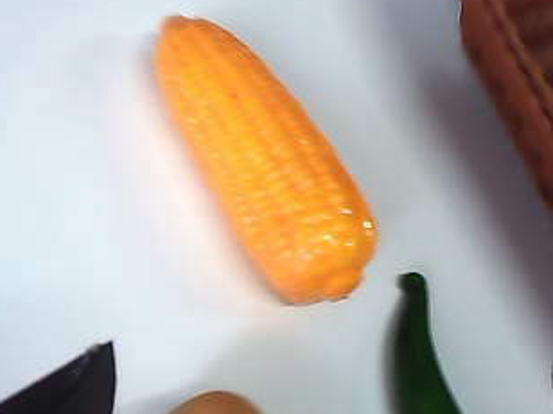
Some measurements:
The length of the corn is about 5.5 inches.
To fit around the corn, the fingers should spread 1.8 inches.
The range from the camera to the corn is 11.9 inches.
